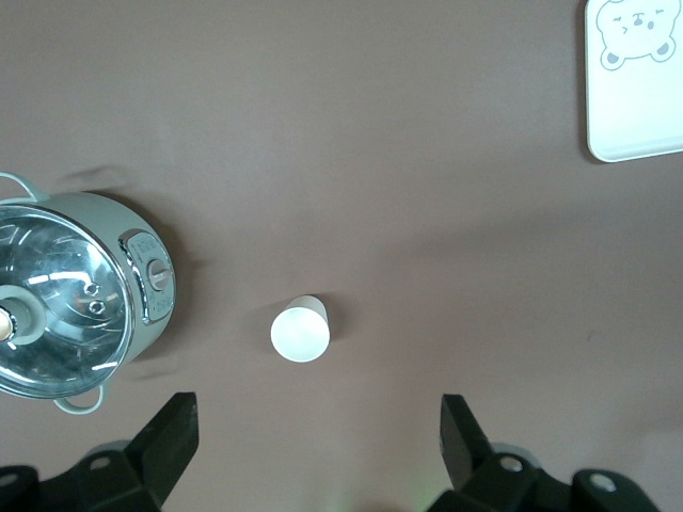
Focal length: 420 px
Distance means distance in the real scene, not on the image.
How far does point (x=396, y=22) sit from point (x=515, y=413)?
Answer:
59.7 centimeters.
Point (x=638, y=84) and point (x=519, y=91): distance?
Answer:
15.4 centimeters.
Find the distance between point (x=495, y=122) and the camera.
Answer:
55.4 centimeters.
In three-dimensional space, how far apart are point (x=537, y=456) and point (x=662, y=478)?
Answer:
20.8 centimeters.
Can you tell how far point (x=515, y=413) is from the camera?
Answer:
65.1 centimeters.
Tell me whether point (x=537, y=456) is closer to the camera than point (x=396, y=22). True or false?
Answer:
False.
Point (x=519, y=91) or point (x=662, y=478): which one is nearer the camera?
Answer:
Point (x=519, y=91).
